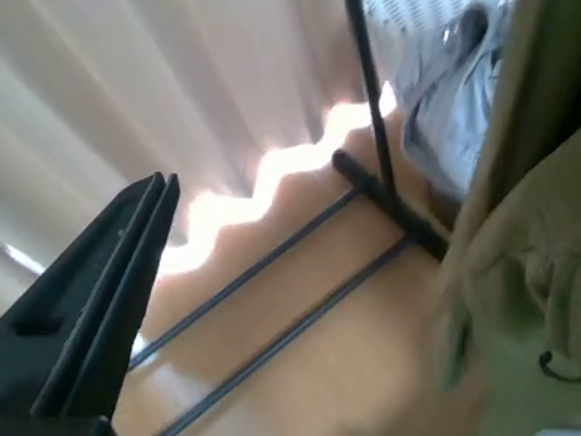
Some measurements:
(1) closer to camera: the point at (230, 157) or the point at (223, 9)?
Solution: The point at (223, 9)
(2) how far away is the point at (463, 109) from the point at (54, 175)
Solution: 654 mm
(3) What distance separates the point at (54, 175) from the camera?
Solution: 837 mm
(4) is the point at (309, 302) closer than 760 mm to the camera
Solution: No
